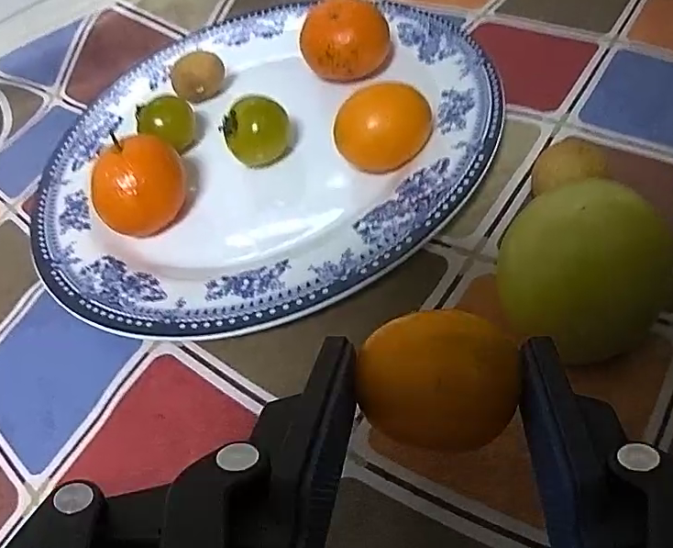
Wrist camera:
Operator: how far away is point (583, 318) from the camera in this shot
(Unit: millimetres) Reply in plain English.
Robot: Point (583, 318) is at a depth of 129 millimetres.
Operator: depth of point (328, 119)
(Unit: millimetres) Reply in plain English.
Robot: From the lens, point (328, 119) is about 242 millimetres away.
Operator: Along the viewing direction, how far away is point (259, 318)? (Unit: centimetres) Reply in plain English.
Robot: Point (259, 318) appears at a camera distance of 17.1 centimetres.
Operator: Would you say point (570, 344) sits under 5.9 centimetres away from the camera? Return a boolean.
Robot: false
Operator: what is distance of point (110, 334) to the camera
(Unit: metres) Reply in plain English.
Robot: In this image, the depth of point (110, 334) is roughly 0.199 metres.
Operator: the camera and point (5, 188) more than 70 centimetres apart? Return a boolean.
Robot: false
